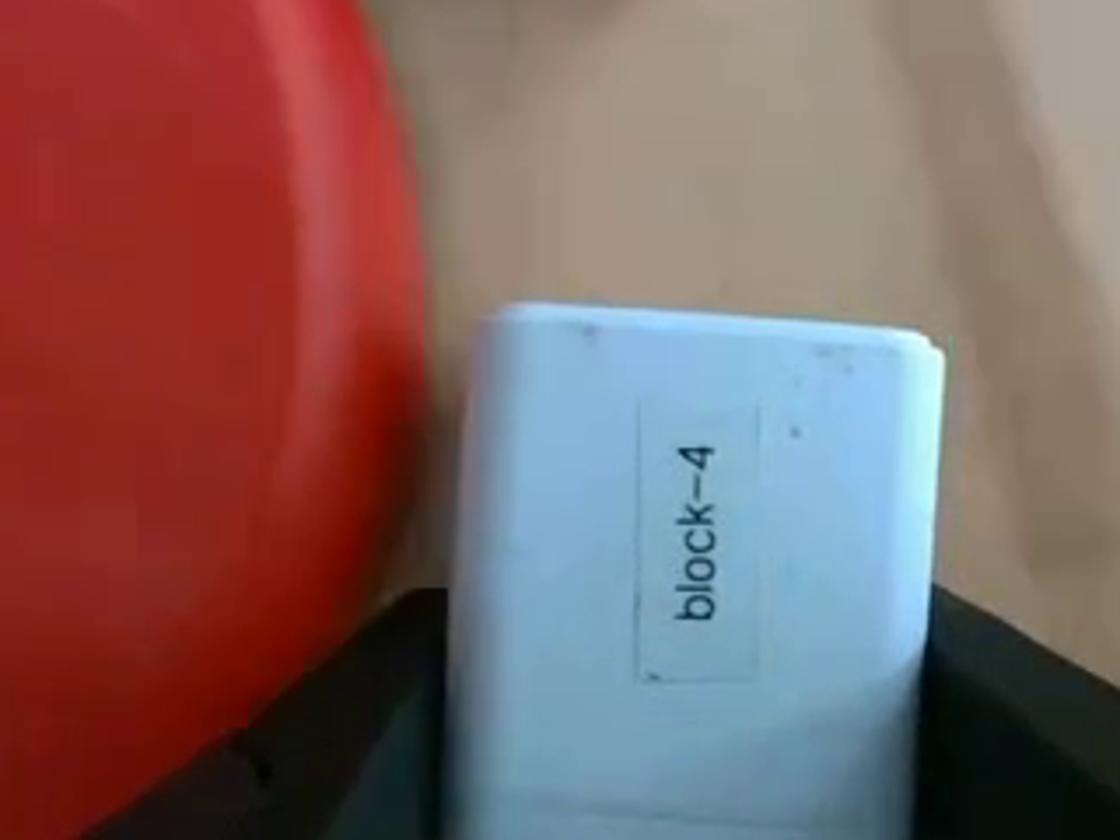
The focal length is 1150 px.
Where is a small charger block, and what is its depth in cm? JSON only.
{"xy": [698, 449], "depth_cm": 8.6}
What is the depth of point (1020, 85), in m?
0.121
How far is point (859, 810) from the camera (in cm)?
8.7
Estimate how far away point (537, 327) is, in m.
0.087
